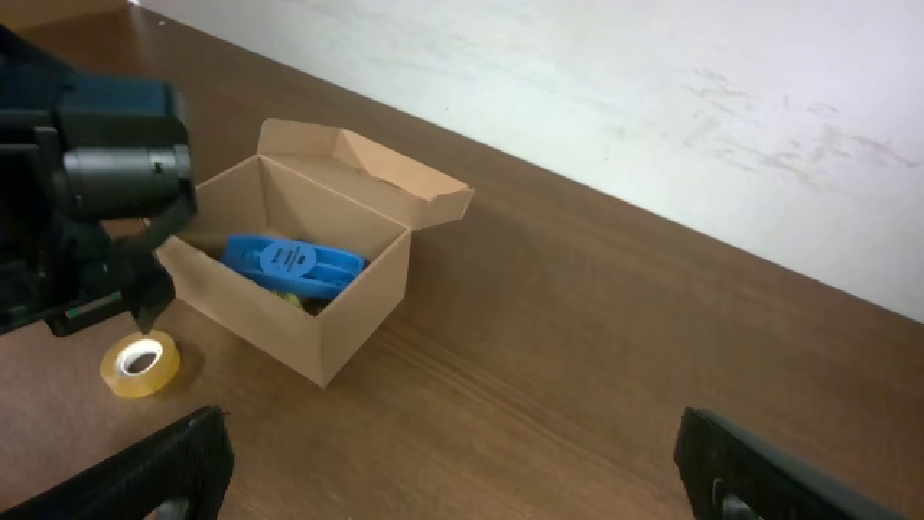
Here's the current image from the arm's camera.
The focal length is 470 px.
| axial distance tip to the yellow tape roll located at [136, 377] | 233 mm |
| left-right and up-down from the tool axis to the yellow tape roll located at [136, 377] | Left by 266 mm / down by 177 mm |
